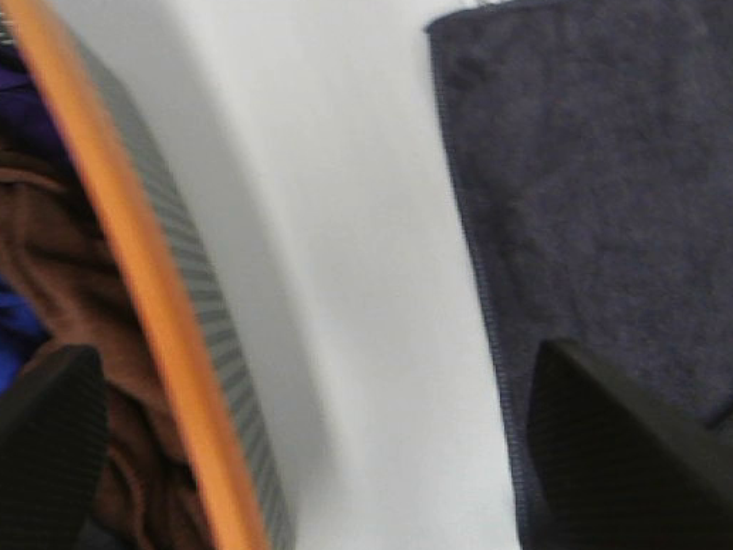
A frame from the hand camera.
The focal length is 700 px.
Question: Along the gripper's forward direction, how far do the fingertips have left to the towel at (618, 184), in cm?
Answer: 29.0 cm

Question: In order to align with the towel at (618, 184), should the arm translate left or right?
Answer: Right

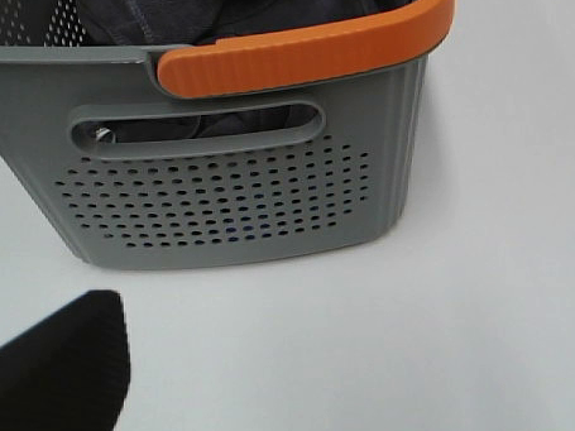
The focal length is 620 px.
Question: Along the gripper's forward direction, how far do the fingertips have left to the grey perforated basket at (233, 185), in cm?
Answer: 21.6 cm

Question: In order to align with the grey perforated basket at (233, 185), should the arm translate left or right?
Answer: Left

